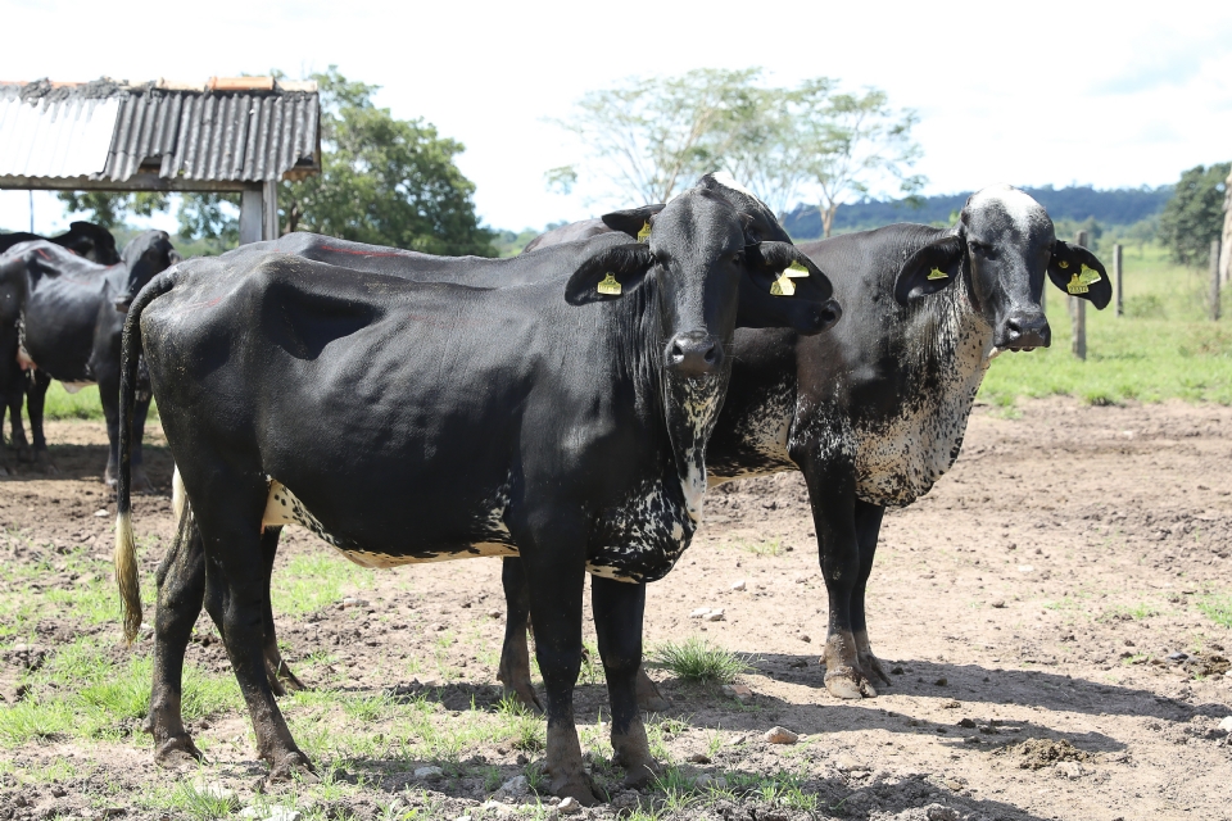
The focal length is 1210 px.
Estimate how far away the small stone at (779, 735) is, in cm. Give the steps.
Edge pixels: (764, 735), (798, 738)
Physical size ≈ 15.0 cm
Size in pixels = sqrt((798 - 764)^2 + (738 - 735)^2) = 34 px
Depth = focal length * physical size / size in pixels = 1210 * 15.0 / 34 = 533.8 cm
